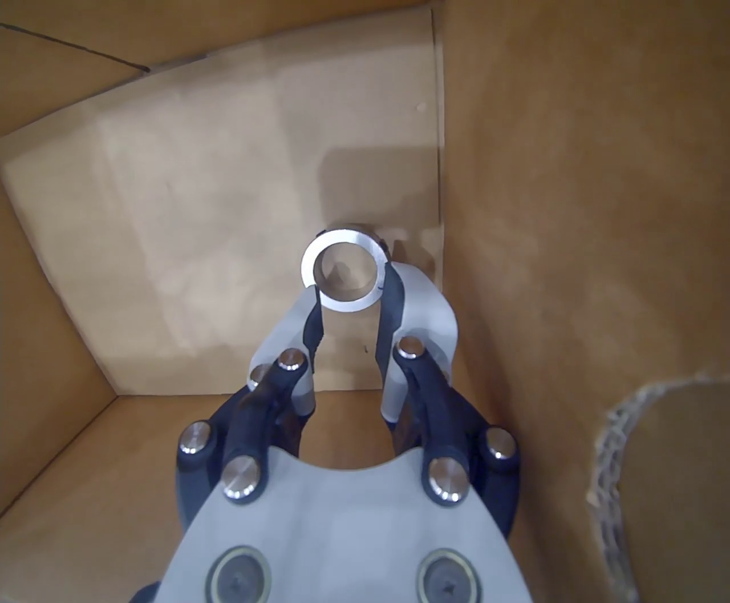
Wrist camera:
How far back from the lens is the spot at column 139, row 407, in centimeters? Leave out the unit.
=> 22.5
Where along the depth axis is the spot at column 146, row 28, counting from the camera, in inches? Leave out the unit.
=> 3.8
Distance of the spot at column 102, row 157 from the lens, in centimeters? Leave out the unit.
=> 15.4
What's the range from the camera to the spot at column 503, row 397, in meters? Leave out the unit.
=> 0.090
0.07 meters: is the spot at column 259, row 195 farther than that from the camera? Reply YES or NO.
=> YES.
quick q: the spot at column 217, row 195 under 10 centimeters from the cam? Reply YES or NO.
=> NO.
